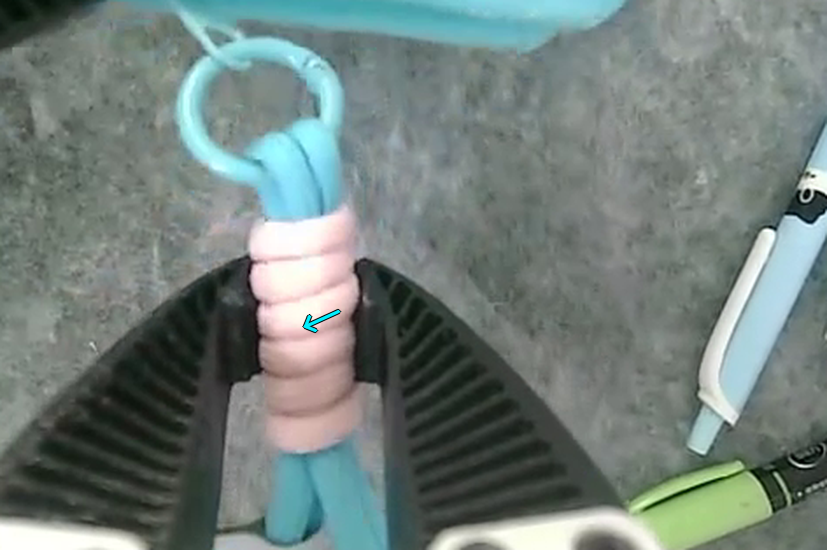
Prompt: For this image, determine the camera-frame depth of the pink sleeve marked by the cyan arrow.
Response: 0.122m

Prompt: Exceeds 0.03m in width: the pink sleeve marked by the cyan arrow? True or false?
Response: false

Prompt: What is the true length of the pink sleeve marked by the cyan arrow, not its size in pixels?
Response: 0.035m

